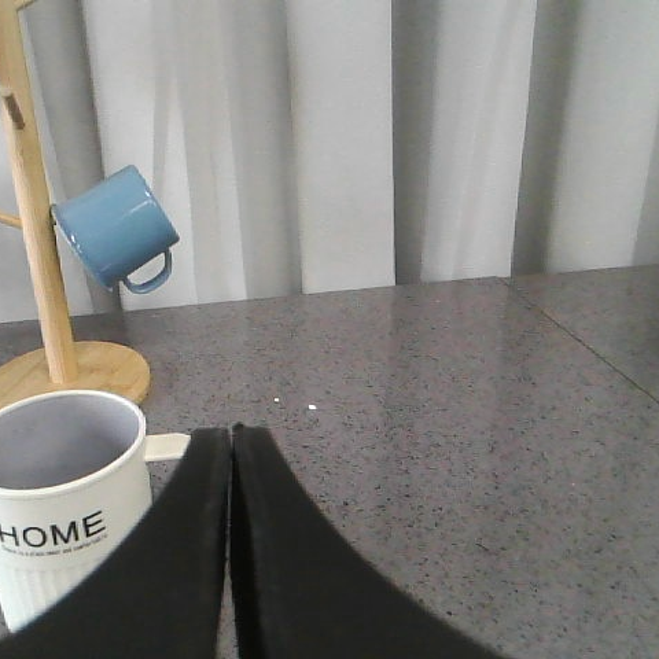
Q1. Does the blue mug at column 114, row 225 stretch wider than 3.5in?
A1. No.

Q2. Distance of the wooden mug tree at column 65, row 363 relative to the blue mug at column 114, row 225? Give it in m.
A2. About 0.121m.

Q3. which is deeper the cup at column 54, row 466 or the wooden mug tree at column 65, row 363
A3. The wooden mug tree.

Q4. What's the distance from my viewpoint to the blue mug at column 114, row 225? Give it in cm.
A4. About 46.1cm.

